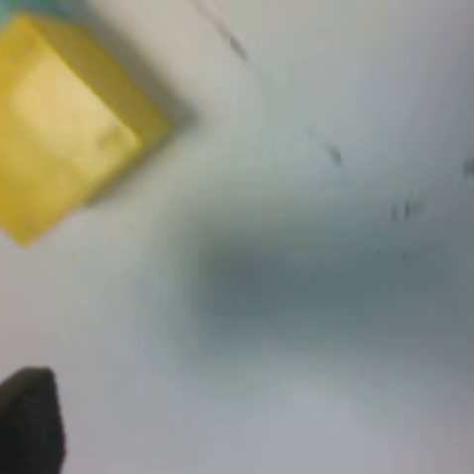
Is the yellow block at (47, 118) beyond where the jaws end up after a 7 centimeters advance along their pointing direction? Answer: No.
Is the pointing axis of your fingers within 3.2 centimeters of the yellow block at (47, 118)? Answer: No.
